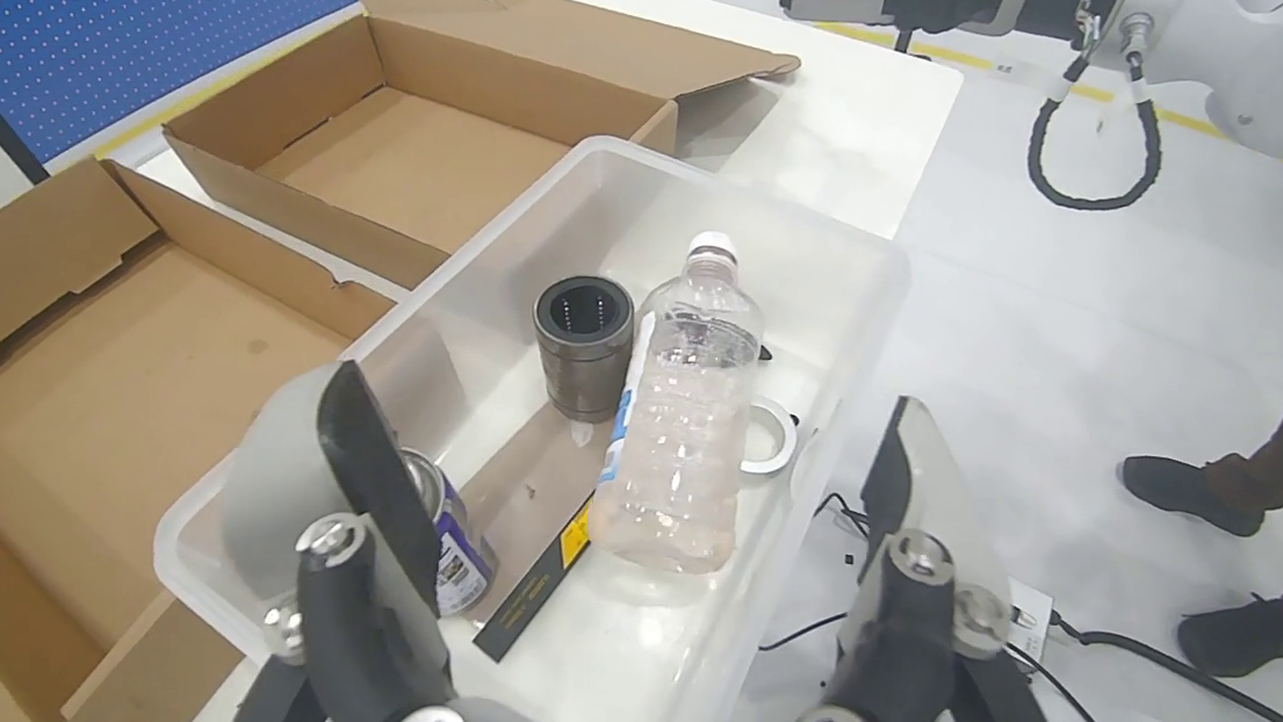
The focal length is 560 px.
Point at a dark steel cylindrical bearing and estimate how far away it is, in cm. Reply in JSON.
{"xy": [583, 318], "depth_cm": 30.3}
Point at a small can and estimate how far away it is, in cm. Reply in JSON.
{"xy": [465, 570], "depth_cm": 24.9}
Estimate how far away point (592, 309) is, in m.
0.30
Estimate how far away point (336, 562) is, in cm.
8.3
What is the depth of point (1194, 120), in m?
1.98
